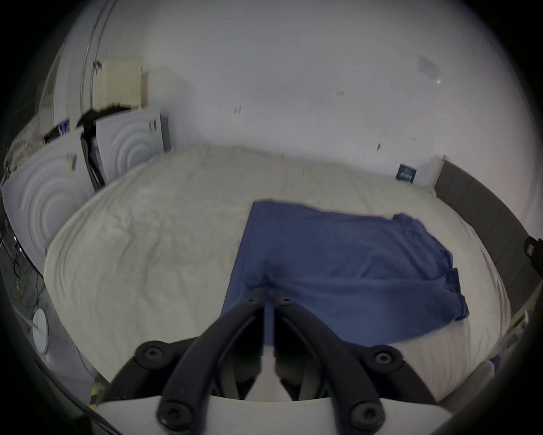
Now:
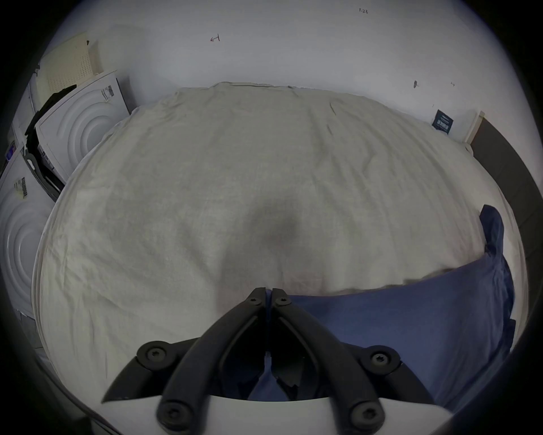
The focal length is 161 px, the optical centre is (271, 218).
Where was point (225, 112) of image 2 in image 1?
[240, 170]
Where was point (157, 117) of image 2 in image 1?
[195, 161]
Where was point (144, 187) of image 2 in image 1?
[200, 197]
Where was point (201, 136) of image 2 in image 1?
[228, 181]
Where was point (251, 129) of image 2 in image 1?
[253, 182]
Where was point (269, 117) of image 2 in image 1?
[263, 176]
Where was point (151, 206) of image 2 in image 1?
[206, 204]
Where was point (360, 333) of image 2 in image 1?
[285, 248]
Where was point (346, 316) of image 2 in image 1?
[279, 241]
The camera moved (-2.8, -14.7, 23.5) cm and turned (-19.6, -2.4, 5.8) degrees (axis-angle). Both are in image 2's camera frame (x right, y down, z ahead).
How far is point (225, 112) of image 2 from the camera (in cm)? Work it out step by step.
Same point in image 1: (240, 170)
Lens distortion: too large to triangulate
Estimated depth ≈ 30.7 cm
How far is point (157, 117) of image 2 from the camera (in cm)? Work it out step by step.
Same point in image 1: (195, 161)
Lens distortion: too large to triangulate
Estimated depth ≈ 35.1 cm
